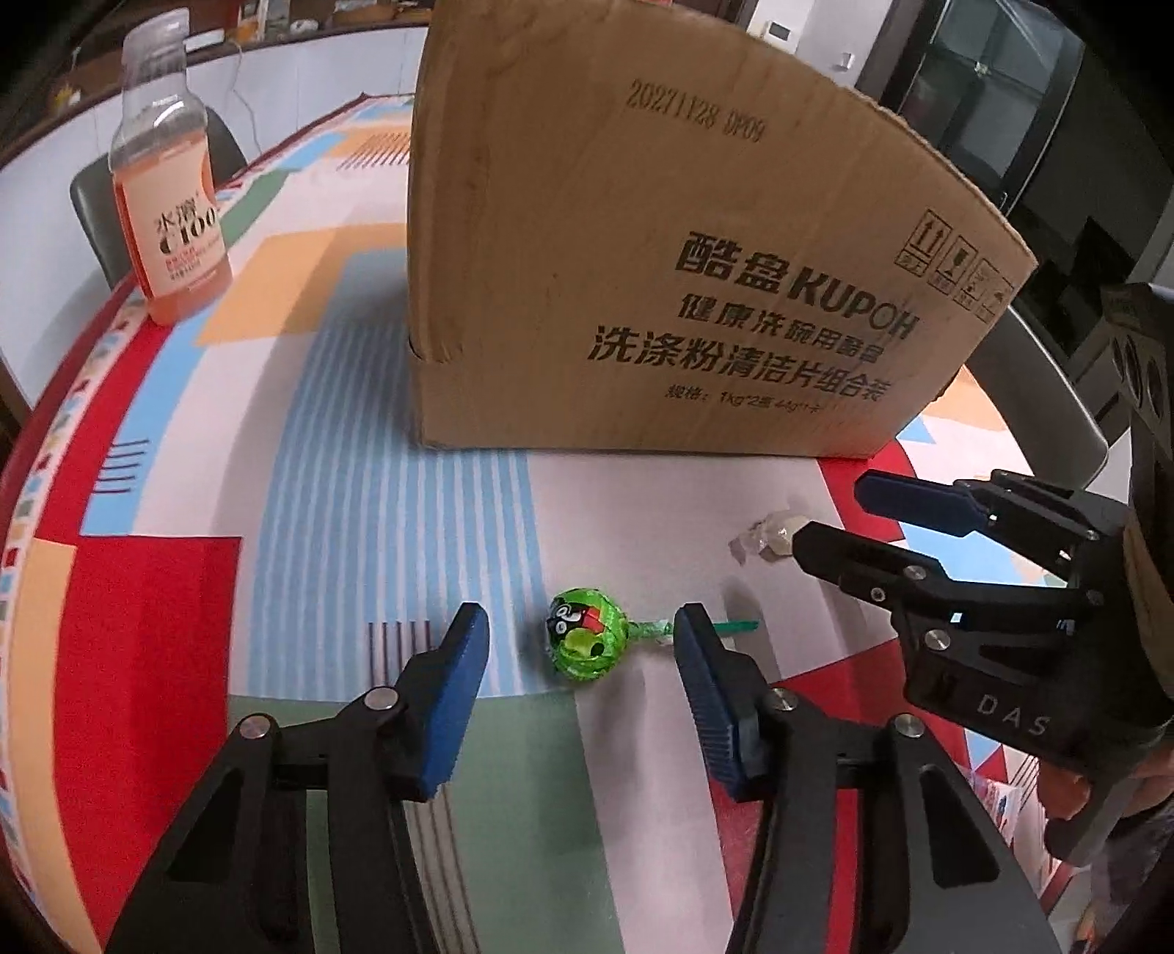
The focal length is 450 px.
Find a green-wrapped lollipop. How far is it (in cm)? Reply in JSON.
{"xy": [588, 643], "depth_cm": 11.4}
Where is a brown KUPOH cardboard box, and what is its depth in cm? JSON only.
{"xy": [661, 279], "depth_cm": 10.8}
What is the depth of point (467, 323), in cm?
11.1
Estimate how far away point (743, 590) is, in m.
0.158
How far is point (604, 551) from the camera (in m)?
0.155
